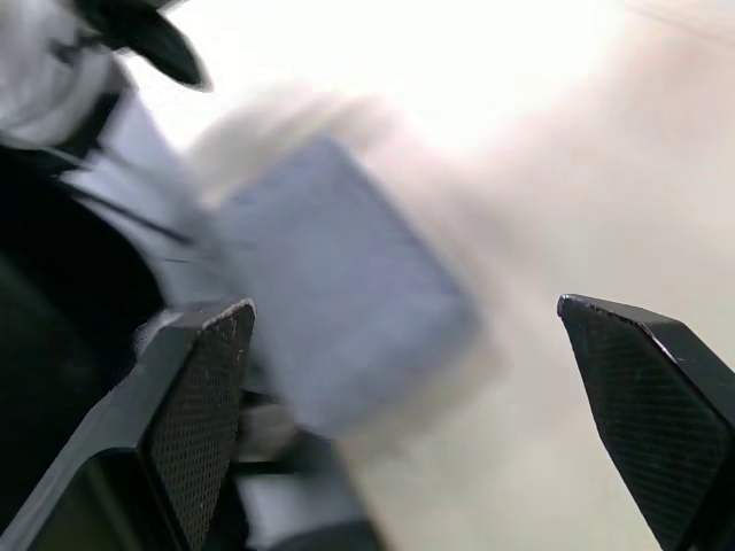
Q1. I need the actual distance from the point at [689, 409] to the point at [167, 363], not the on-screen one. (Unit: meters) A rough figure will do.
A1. ~0.07 m.

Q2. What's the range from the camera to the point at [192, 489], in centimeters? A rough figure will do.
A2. ~7 cm.

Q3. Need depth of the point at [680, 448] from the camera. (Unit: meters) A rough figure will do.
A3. ~0.06 m.

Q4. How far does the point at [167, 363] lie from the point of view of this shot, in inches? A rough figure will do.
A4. ~3 in.

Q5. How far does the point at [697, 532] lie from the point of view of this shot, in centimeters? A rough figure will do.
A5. ~6 cm.

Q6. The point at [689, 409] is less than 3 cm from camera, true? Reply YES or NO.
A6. NO.

